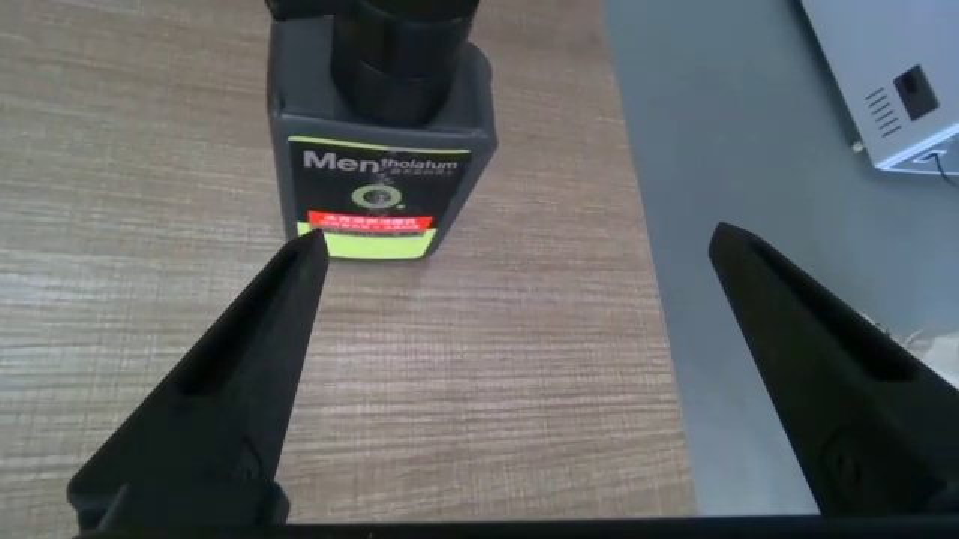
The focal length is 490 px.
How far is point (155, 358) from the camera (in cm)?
18.6
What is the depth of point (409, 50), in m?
0.111
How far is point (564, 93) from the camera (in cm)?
30.6
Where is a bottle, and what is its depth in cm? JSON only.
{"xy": [381, 75], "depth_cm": 11.8}
